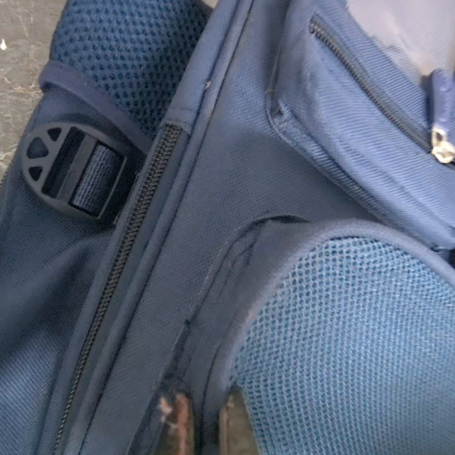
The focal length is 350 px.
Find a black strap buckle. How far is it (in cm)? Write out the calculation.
Position in the image: (79, 168)
Endpoints: (58, 210), (92, 126)
Apparent span = sqrt((92 - 58)**2 + (210 - 126)**2) = 91 px
Actual span ~ 3.1 cm
Distance = focal length * actual span / apparent span = 350 * 3.1 / 91 = 11.9 cm
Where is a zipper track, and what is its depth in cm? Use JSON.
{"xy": [418, 134], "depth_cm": 15.1}
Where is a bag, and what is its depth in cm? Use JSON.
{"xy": [362, 151], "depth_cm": 12.9}
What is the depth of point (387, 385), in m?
0.115
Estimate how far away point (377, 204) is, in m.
0.135
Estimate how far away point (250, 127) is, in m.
0.119
